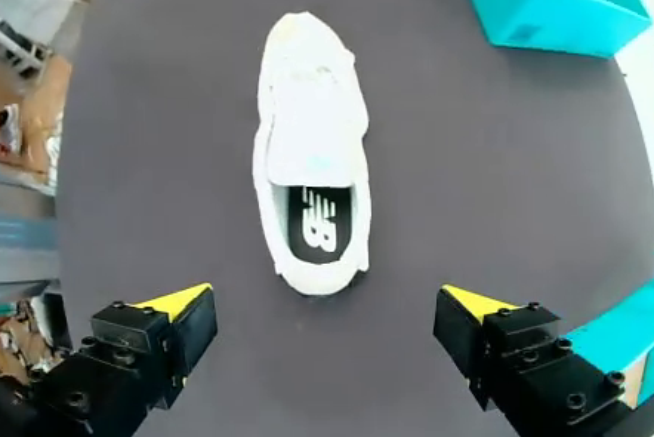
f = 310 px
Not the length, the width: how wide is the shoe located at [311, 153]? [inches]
The shoe located at [311, 153] is approximately 3.6 inches in width.
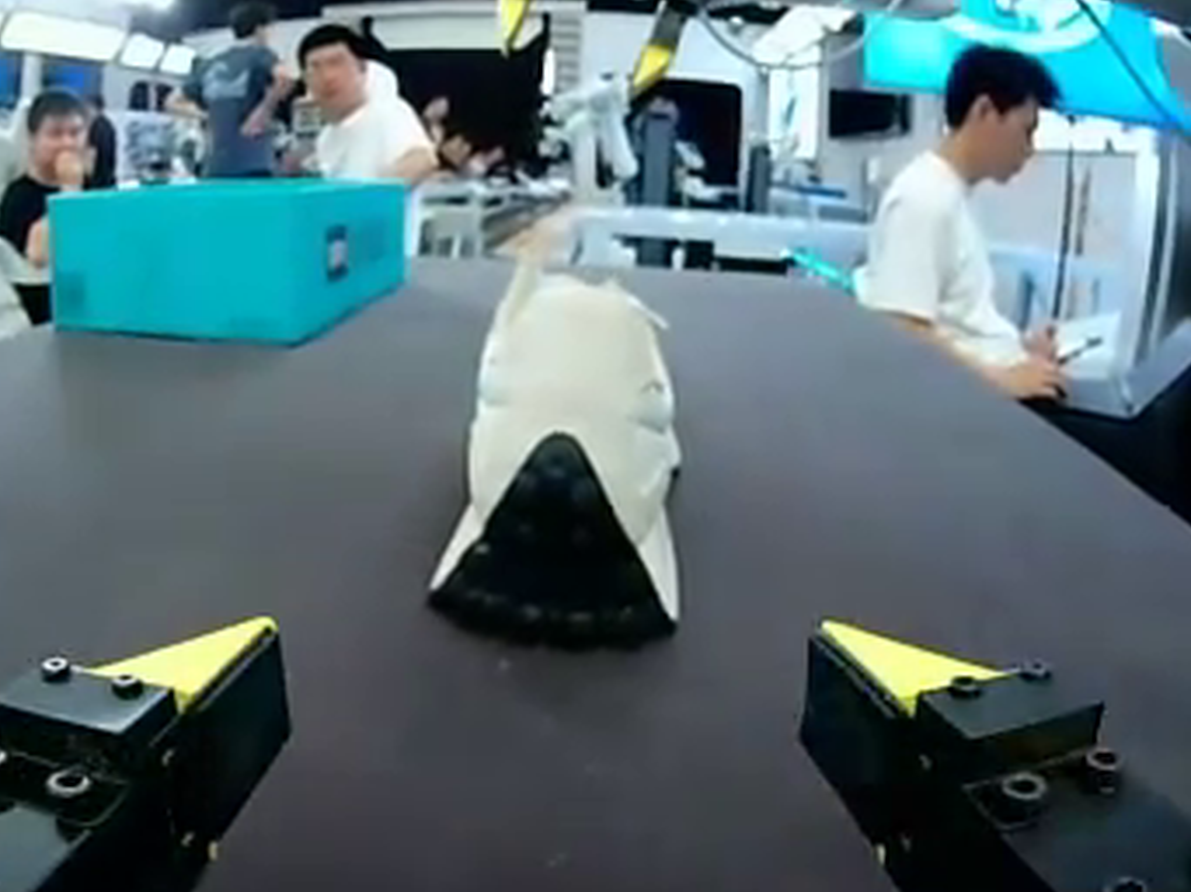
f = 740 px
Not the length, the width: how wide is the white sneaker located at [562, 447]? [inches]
The white sneaker located at [562, 447] is approximately 3.0 inches in width.
